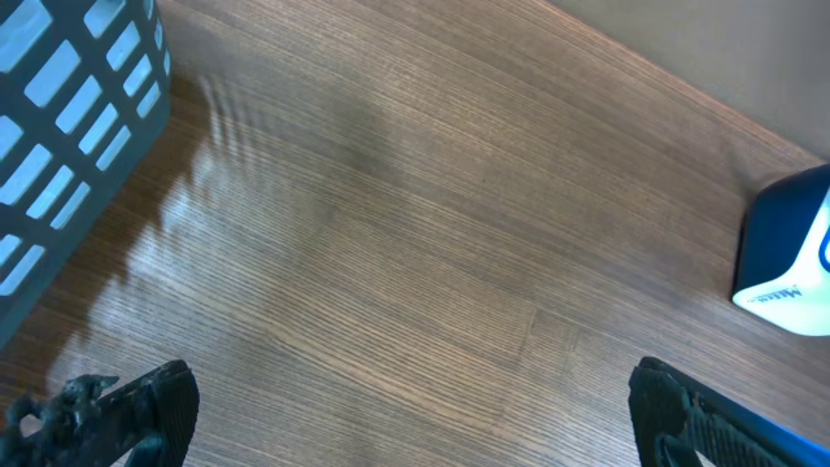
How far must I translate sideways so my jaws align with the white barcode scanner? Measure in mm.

Right by 274 millimetres.

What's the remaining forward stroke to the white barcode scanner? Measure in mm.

Roughly 197 millimetres.

